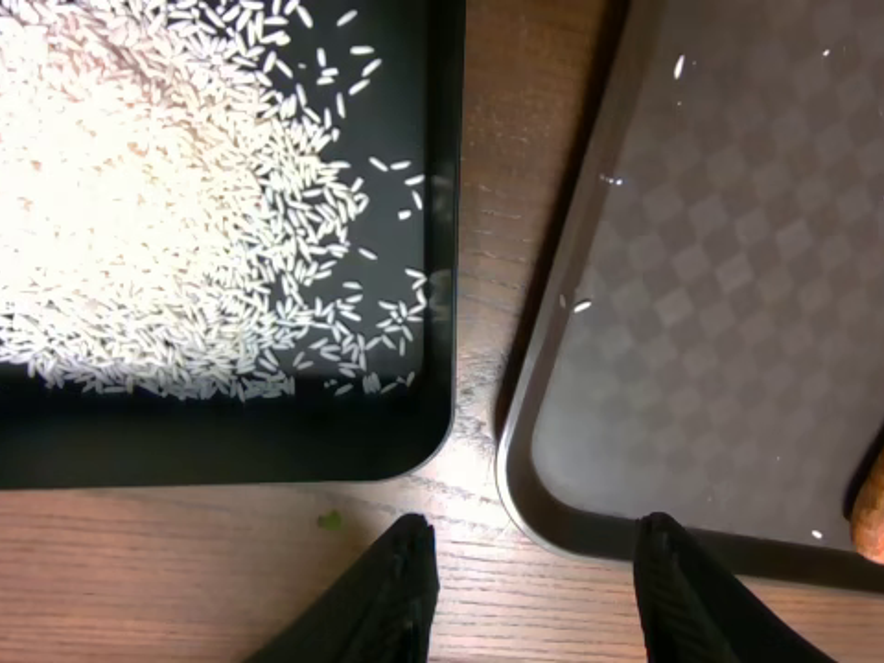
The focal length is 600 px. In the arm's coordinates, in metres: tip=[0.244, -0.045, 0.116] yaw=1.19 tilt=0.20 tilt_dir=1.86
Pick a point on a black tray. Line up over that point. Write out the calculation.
Black tray: at (28, 435)
Spot straight below the gripper: (470, 310)
Gap right in the image ≈ -0.144 m
Gap up in the image ≈ -0.032 m
Image right, in the arm's axes = (cos(yaw), sin(yaw)) = (cos(1.19), sin(1.19)) = (0.372, 0.928)
Image up, in the arm's axes = (-sin(yaw), cos(yaw)) = (-0.928, 0.372)
Move = gap right × image right + gap up × image up = -0.144 × (0.372, 0.928) + (-0.032) × (-0.928, 0.372) = (-0.024, -0.146) m
New position = tip + move = (0.244, -0.045) + (-0.024, -0.146) = (0.220, -0.191) m
Distance to move = √((-0.024)² + (-0.146)²) = 0.148 m
Lined up before the move (within 0.02 m)? 0.148 ≥ 0.02, so no
